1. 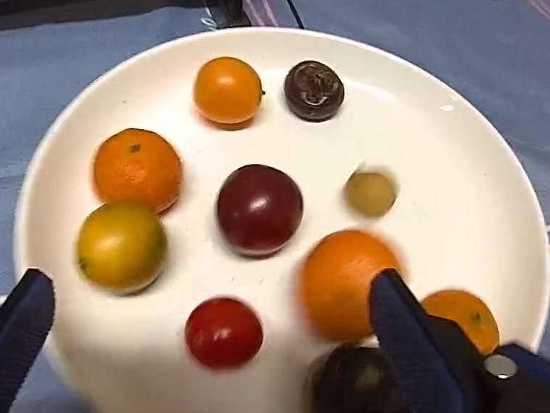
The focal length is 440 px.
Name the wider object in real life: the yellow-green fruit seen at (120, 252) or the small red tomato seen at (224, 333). yellow-green fruit
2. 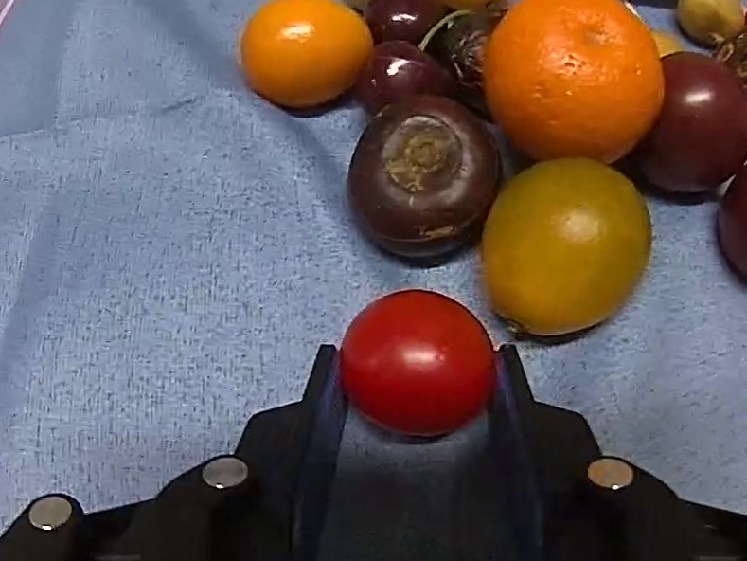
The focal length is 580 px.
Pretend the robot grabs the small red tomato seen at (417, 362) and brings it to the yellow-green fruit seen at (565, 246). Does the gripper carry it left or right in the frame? right
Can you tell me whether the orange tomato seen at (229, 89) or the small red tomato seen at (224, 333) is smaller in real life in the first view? small red tomato
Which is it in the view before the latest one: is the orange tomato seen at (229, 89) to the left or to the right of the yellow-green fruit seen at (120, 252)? right
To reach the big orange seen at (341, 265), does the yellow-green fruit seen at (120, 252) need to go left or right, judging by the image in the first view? right
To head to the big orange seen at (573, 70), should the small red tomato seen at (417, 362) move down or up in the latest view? up
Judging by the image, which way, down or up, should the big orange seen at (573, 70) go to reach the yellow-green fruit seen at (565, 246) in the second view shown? down
